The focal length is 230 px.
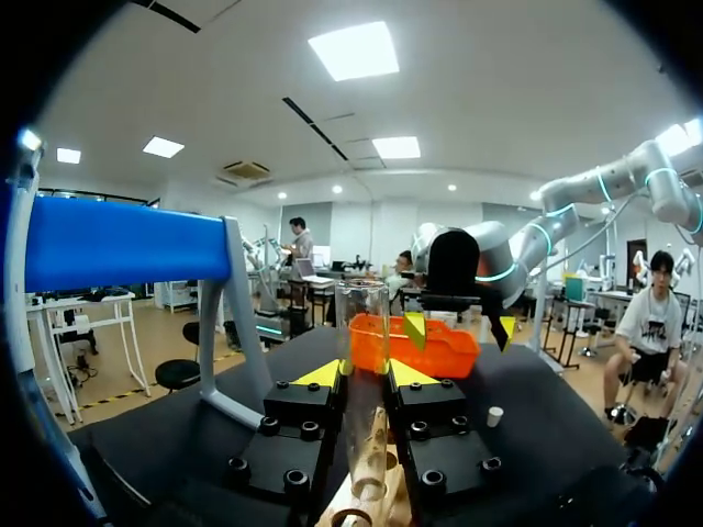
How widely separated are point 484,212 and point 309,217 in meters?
4.364

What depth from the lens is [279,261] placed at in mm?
3177

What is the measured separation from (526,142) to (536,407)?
10.636 ft

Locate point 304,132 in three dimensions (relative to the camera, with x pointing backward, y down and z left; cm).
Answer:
(-251.6, -182.6, 74.7)

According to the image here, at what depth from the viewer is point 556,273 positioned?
4.217 m

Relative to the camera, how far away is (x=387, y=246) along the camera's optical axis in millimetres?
5350

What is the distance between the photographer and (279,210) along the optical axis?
6.030 meters

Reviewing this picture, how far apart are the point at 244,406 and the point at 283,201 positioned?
19.068 ft

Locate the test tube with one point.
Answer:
(361,318)

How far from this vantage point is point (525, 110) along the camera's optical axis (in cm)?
150.6

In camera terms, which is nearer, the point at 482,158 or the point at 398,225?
the point at 482,158

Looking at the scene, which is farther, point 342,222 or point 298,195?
point 342,222

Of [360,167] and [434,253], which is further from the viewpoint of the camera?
[360,167]

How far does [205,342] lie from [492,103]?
8.941ft

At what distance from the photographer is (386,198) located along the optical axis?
5280 millimetres

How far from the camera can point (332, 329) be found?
0.741m

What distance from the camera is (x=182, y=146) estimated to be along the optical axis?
222.0 centimetres

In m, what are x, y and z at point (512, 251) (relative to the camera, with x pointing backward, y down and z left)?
(-0.455, -0.053, -0.341)
